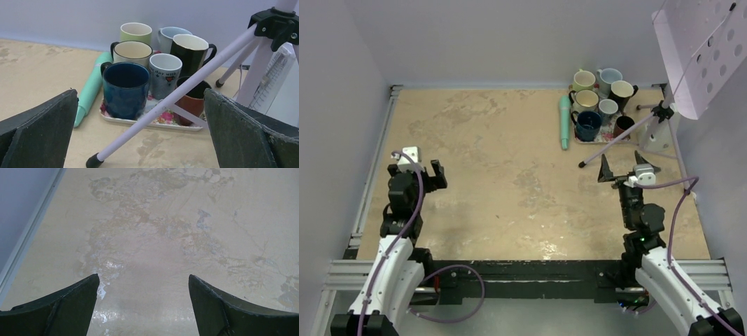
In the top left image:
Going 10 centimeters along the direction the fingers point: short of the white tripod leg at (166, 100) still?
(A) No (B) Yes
(A)
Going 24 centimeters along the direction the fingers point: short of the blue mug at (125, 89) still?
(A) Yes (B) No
(B)
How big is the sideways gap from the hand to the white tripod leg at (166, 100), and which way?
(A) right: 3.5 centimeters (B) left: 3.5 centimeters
(A)
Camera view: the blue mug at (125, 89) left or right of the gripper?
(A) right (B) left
(B)
